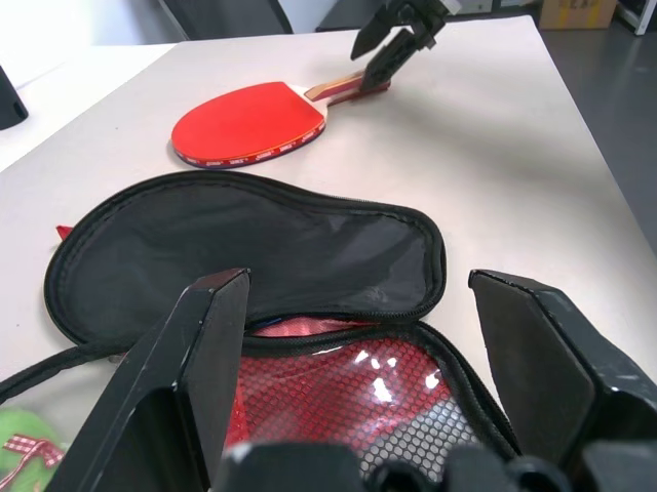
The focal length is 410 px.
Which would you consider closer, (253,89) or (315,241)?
(315,241)

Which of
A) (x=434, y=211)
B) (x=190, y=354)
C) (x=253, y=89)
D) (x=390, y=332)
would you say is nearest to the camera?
(x=190, y=354)

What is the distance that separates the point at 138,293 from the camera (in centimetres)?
25.0

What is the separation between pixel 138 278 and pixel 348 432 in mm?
171

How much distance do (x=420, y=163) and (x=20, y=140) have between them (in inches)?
19.83

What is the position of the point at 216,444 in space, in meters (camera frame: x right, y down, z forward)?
(-0.020, 0.034, 0.071)

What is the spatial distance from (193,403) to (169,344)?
1.0 centimetres

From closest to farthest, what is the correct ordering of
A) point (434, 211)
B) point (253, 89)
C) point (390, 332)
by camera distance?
point (390, 332), point (434, 211), point (253, 89)

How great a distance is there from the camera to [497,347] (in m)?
0.089

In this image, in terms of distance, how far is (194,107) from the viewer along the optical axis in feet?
1.657

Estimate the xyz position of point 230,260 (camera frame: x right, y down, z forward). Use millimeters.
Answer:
(-65, 8, 268)

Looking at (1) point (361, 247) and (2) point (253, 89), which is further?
(2) point (253, 89)

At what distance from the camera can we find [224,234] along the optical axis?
0.288 meters

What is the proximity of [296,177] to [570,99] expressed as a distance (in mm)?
272

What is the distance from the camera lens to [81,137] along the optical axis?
1.579 feet

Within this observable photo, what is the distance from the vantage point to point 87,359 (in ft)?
0.685

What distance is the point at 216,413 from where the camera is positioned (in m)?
0.072

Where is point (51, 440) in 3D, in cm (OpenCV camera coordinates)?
(-12.5, 8.6, 18.0)

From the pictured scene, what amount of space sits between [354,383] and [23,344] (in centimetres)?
20.5

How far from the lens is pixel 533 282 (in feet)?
0.277

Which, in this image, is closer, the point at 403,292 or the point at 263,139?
the point at 403,292

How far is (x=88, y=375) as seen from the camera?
0.690 feet

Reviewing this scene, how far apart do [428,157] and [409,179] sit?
3.7 centimetres
